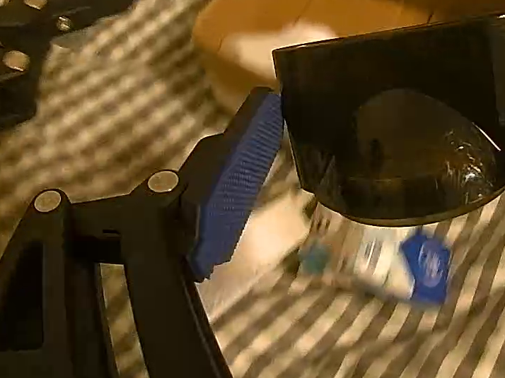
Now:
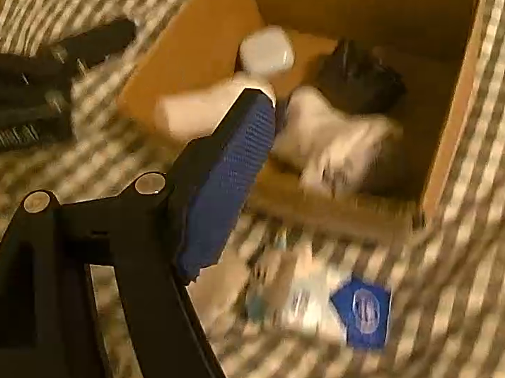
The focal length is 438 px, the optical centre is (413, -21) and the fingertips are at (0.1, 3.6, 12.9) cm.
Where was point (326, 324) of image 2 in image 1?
[395, 274]
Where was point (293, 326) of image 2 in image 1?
[364, 275]
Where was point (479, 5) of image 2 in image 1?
out of view
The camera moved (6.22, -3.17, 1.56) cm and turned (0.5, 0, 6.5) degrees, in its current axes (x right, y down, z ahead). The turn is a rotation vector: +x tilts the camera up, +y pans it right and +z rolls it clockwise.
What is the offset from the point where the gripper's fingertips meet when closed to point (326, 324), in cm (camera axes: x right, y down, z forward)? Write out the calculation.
Match in image 1: (395, 274)
Lens distortion: too large to triangulate
Depth by eye ≈ 19.9 cm
Right of the camera ≈ -5.3 cm
Down from the camera ≈ 20.8 cm
From the fingertips = (right, down, depth) − fingertips = (-5.3, 20.8, 19.9) − (0.1, 3.6, 12.9) = (-5.4, 17.2, 7.0) cm
Would closing now pinch that exact spot? no
